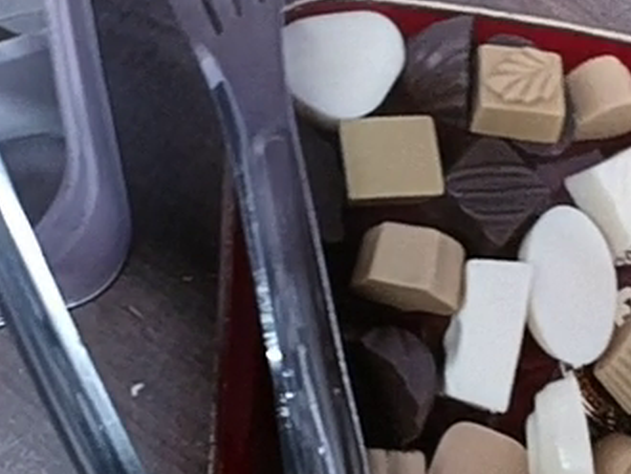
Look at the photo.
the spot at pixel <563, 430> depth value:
6 inches
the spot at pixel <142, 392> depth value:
6 inches
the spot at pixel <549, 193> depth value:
7 inches
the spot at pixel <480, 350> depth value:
6 inches
